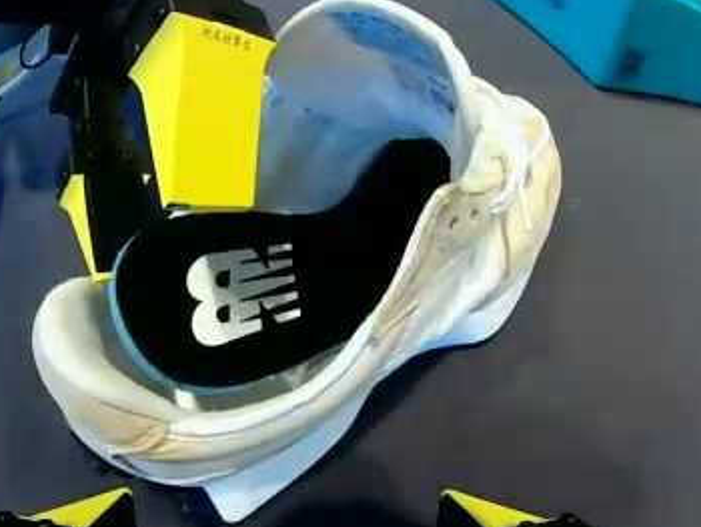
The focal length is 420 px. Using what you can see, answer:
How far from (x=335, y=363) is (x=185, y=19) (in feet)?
0.315

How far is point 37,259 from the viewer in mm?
236

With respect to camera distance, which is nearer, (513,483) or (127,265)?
(127,265)

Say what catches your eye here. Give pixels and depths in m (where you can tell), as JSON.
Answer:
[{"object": "table", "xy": [619, 395], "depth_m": 0.197}, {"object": "insole", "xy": [219, 301]}, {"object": "shoe", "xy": [461, 253], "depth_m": 0.134}]

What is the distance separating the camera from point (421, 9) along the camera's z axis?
1.398 ft

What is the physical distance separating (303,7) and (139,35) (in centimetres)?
40.4

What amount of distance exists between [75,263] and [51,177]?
0.360 ft

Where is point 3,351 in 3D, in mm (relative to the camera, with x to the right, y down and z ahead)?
(-222, 46, 199)

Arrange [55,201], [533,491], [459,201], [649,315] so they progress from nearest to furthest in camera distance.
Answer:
[459,201]
[533,491]
[649,315]
[55,201]

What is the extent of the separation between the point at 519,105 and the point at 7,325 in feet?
1.136

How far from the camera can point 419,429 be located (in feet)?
0.611

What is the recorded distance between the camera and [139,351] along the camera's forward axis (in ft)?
0.303

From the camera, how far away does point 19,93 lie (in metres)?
0.373

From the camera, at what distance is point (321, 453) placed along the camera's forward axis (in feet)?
0.552

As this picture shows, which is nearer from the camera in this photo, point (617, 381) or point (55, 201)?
point (617, 381)

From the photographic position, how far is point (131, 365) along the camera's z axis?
9.7 centimetres

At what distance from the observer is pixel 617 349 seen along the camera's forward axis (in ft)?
0.694

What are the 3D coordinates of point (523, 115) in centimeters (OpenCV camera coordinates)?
(9.6, -8.4, 20.9)
